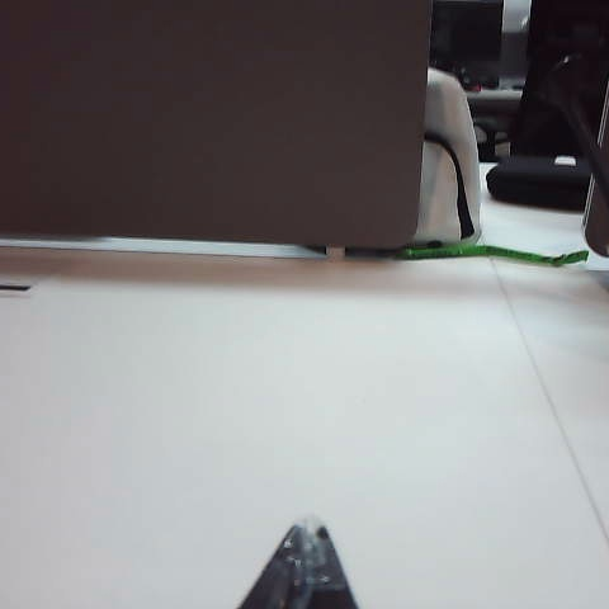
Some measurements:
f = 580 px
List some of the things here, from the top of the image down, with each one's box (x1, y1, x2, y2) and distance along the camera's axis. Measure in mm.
1. dark monitor: [429, 0, 504, 88]; 3698 mm
2. white bag: [412, 69, 481, 246]; 754 mm
3. black case: [486, 156, 591, 211]; 1009 mm
4. green strap: [396, 245, 589, 266]; 772 mm

